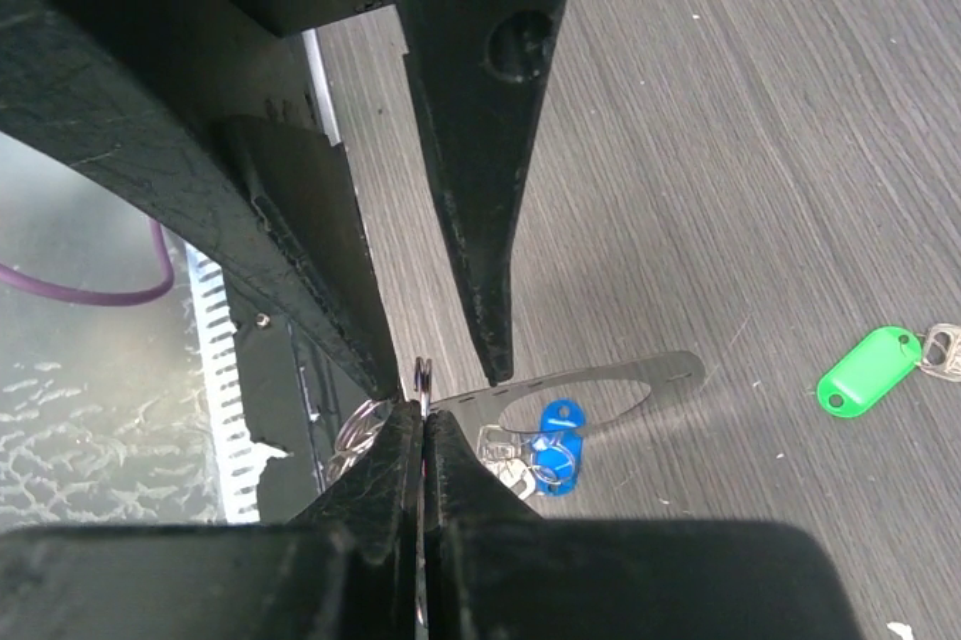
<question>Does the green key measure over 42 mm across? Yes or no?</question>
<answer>No</answer>
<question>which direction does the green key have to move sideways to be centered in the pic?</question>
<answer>Left</answer>
